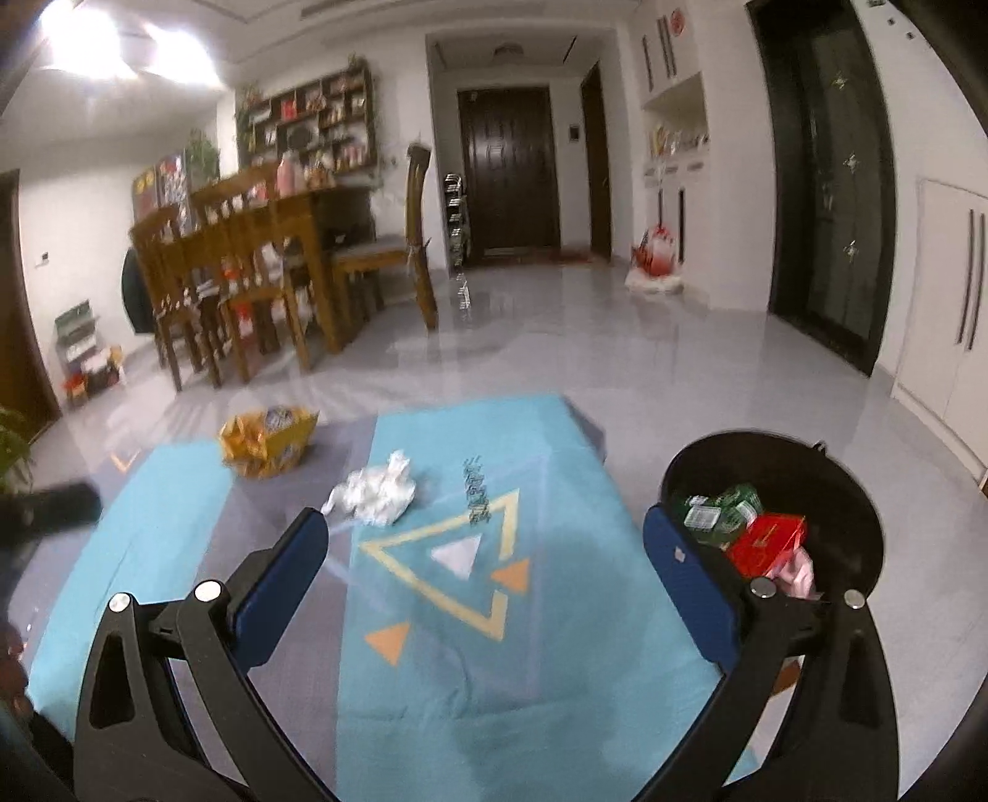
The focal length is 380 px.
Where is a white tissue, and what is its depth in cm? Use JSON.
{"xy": [378, 494], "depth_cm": 29.7}
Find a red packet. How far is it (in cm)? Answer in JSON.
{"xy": [770, 541], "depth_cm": 26.8}
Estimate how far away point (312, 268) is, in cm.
146.5
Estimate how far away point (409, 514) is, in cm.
32.3
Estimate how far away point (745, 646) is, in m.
0.05
